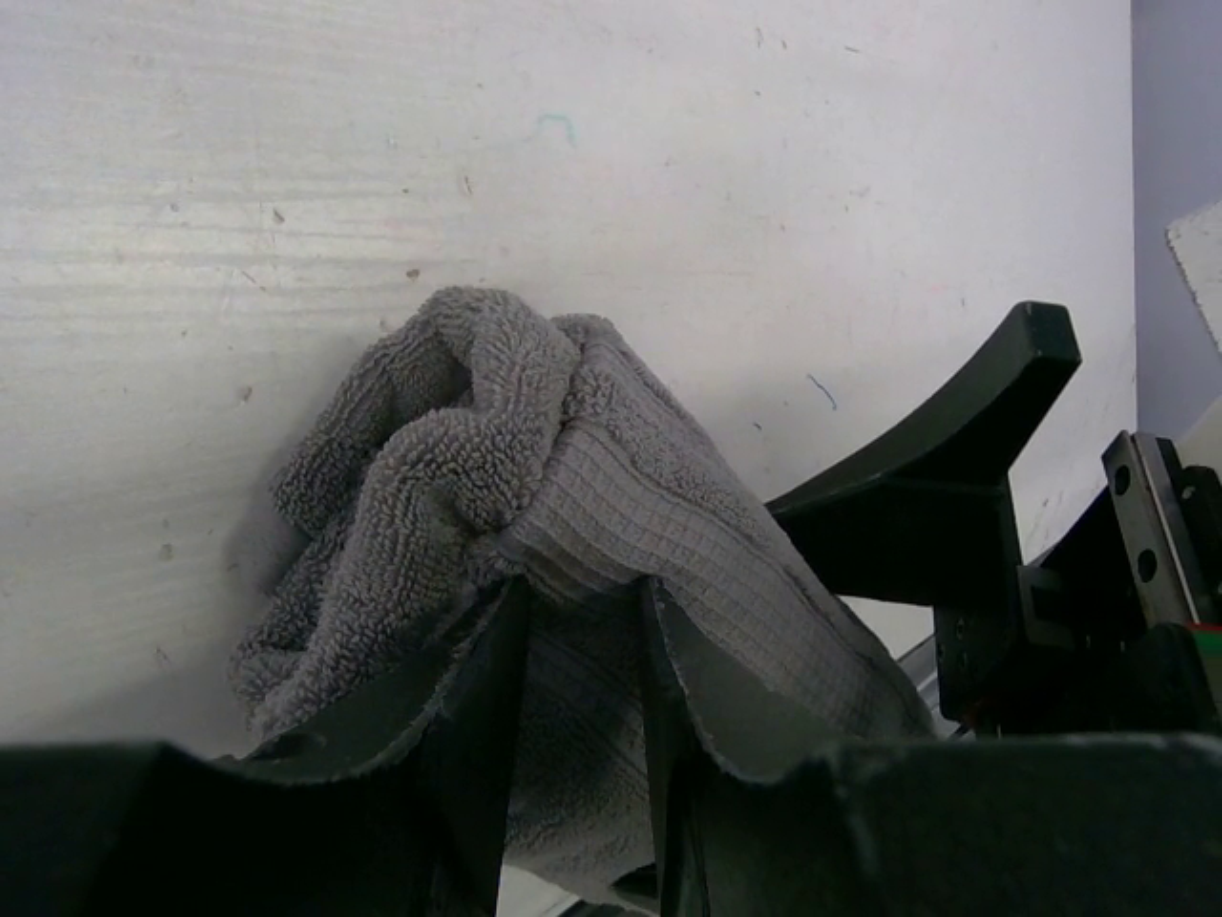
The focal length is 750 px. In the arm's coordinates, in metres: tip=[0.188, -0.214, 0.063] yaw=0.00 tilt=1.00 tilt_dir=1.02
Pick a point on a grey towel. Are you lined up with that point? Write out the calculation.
Grey towel: pixel (573, 459)
Going straight down, the gripper lands at: (582, 587)
Gap right in the image ~ -0.007 m
Gap up in the image ~ 0.026 m
Image right, in the arm's axes = (cos(yaw), sin(yaw)) = (cos(0.00), sin(0.00)) = (1.000, 0.000)
Image up, in the arm's axes = (-sin(yaw), cos(yaw)) = (0.000, 1.000)
Move = gap right * image right + gap up * image up = -0.007 * (1.000, 0.000) + 0.026 * (0.000, 1.000) = (-0.007, 0.026) m
Goal = tip + move = (0.188, -0.214) + (-0.007, 0.026) = (0.181, -0.188) m
Distance to move = sqrt((-0.007)**2 + 0.026**2) = 0.027 m
Lined up (within 0.02 m)? 0.027 >= 0.02, so no
